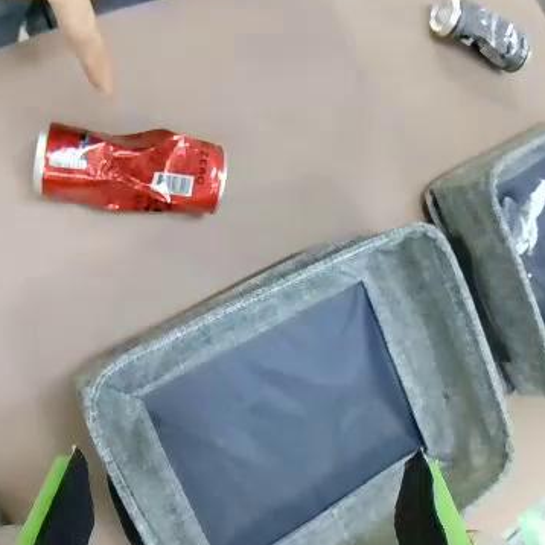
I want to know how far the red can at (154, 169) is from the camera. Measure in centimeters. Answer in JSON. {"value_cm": 37.6}
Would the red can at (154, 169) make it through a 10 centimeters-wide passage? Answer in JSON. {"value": true}
